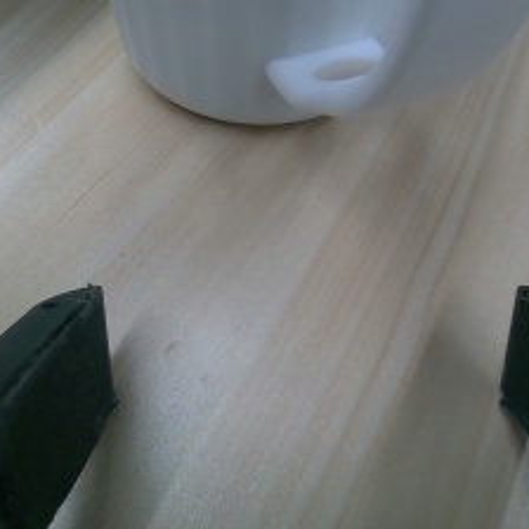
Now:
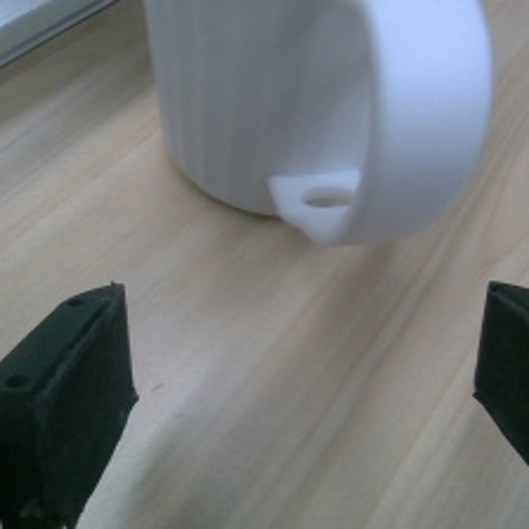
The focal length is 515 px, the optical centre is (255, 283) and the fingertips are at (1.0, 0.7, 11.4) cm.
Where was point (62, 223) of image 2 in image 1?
[20, 174]
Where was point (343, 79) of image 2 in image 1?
out of view
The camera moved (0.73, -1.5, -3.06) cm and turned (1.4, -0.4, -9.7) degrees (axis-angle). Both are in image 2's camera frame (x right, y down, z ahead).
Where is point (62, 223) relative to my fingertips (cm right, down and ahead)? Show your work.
In image 1: (20, 174)
Lens distortion: small
With the camera's turn undone = (20, 174) rotated by (-1.4, 0.4, 9.7) degrees = (46, 150)
Parallax in y = 150 − 223 = -73 px
Pixels from centre = 150 − 283 = -133 px
Depth = (focal length × move down − pixels from centre × move ahead) ÷ parallax = (515 × (-1.5) − (-133) × (-3.06)) ÷ (-73) = (-772.5 − 406.98) ÷ (-73) = -1179.48 ÷ (-73) = 16.2 cm
Right of the camera = (x − centre x) × depth ÷ focal length = (62 − 255) × 16.2 ÷ 515 = -6.1 cm
Down from the camera = (y − centre y) × depth ÷ focal length = (223 − 283) × 16.2 ÷ 515 = -1.9 cm
From the fingertips = (right, down, depth) − fingertips = (-6.1, -1.9, 16.2) − (1.0, 0.7, 11.4) = (-7.1, -2.6, 4.8) cm
Between the fingers? no
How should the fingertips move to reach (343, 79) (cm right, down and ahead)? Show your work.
In image 1: out of view, so can't triangulate
Depth by eye ≈ 11.9 cm
Right of the camera = (x − centre x) × depth ÷ focal length = (343 − 255) × 11.9 ÷ 515 = 2.0 cm
Down from the camera = (y − centre y) × depth ÷ focal length = (79 − 283) × 11.9 ÷ 515 = -4.7 cm
From the fingertips = (right, down, depth) − fingertips = (2.0, -4.7, 11.9) − (1.0, 0.7, 11.4) = (1.0, -5.4, 0.5) cm
Between the fingers? no
